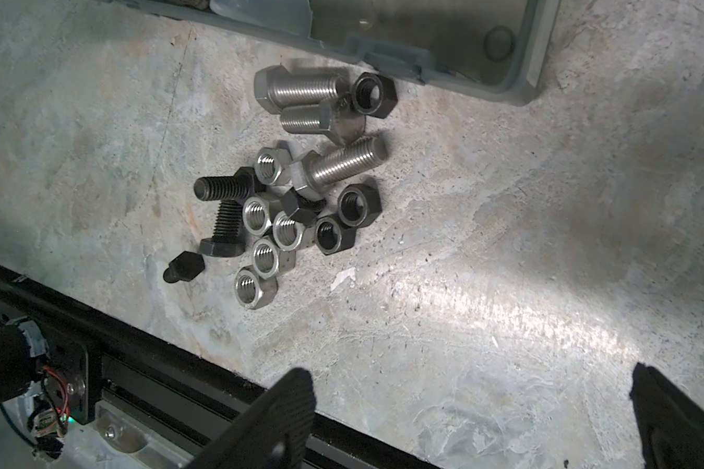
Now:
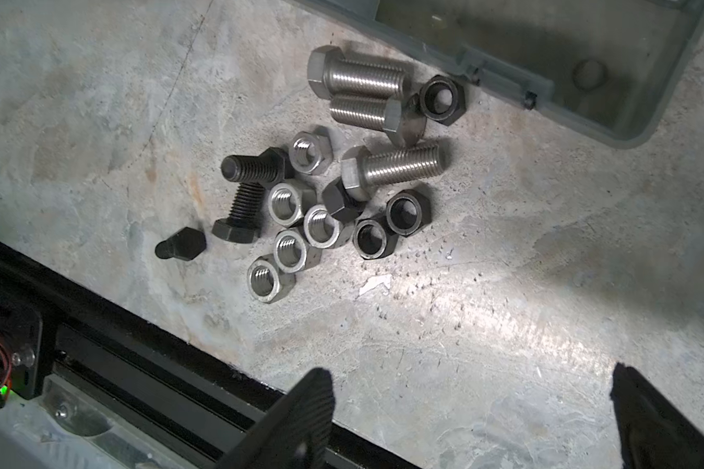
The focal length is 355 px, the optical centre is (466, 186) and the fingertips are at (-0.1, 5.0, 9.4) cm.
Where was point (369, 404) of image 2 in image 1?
[351, 393]
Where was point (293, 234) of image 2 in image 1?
[265, 242]
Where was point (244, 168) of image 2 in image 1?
[213, 187]
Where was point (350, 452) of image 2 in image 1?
[342, 443]
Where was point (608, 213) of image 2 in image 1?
[536, 174]
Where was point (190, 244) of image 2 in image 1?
[189, 266]
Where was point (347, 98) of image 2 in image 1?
[291, 109]
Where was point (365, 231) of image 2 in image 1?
[324, 229]
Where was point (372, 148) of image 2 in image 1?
[322, 151]
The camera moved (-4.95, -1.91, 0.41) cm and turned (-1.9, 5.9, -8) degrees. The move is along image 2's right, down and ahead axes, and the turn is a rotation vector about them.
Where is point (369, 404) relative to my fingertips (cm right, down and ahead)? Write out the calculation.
In image 1: (351, 393)
Lens distortion: small
Corrected for the turn = (351, 393) rotated by (1.9, -5.9, 8) degrees = (284, 365)
Disparity in x = 284 − 369 = -85 px
Pixels from centre = 284 − 466 = -182 px
Depth = (focal length × move right − pixels from centre × move ahead) / disparity = (355 × (-4.95) − (-182) × 0.41) / (-85) = (-1757.25 − (-74.62)) / (-85) = -1682.63 / (-85) = 19.8 cm
Right of the camera ≈ -5.5 cm
Down from the camera ≈ 11.4 cm
Offset = (right, down, depth) − fingertips = (-5.5, 11.4, 19.8) − (-0.1, 5.0, 9.4) = (-5.4, 6.4, 10.4) cm
Would the fingertips close on that exact spot? no
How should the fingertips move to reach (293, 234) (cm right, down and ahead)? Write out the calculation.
In image 1: (265, 242)
Lens distortion: small
Corrected for the turn = (265, 242) rotated by (1.9, -5.9, 8) degrees = (209, 200)
Disparity in x = 209 − 293 = -84 px
Pixels from centre = 209 − 466 = -257 px
Depth = (focal length × move right − pixels from centre × move ahead) / disparity = (355 × (-4.95) − (-257) × 0.41) / (-84) = (-1757.25 − (-105.37)) / (-84) = -1651.88 / (-84) = 19.7 cm
Right of the camera ≈ -9.8 cm
Down from the camera ≈ 2.5 cm
Offset = (right, down, depth) − fingertips = (-9.8, 2.5, 19.7) − (-0.1, 5.0, 9.4) = (-9.7, -2.5, 10.3) cm
Would the fingertips close on that exact spot? no
